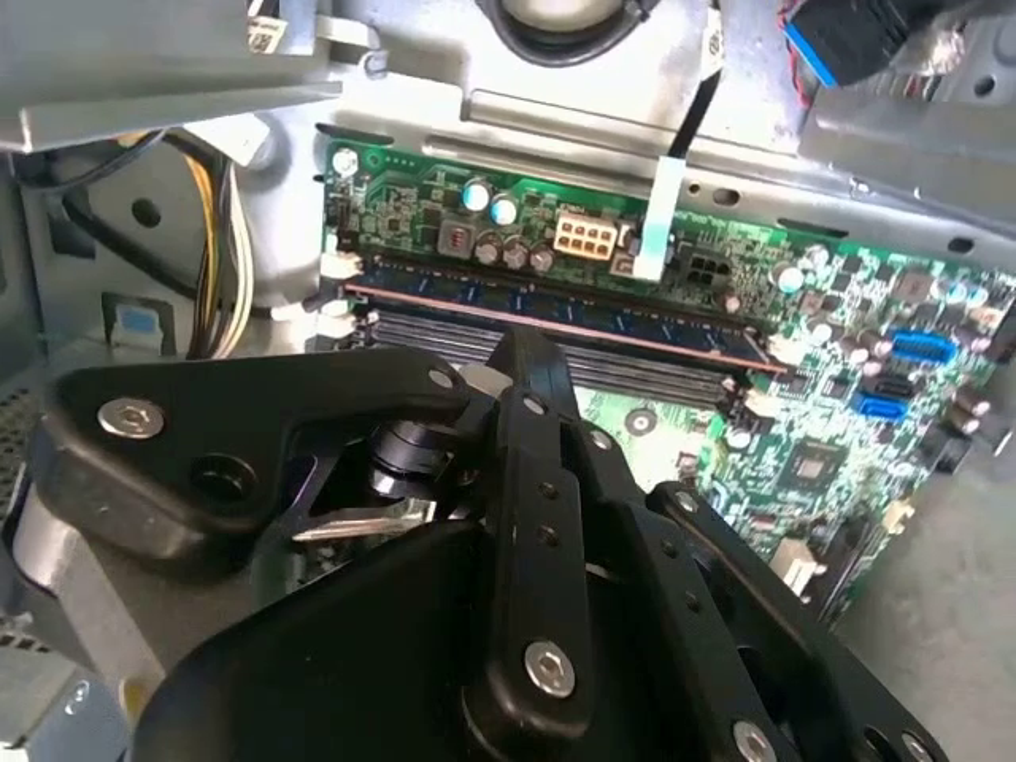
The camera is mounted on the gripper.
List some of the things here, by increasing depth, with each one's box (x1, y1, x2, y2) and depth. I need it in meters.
1. black plastic connector: [786, 0, 968, 87]; 0.150 m
2. black cable: [667, 70, 722, 159]; 0.188 m
3. black cable: [476, 0, 659, 68]; 0.192 m
4. black cable: [14, 130, 167, 194]; 0.203 m
5. black plastic connector: [984, 306, 1016, 364]; 0.217 m
6. black cable: [62, 195, 197, 300]; 0.223 m
7. black plastic connector: [860, 373, 916, 402]; 0.224 m
8. green computer motherboard: [324, 140, 1016, 619]; 0.230 m
9. black plastic connector: [918, 424, 972, 475]; 0.231 m
10. black plastic connector: [803, 514, 873, 622]; 0.257 m

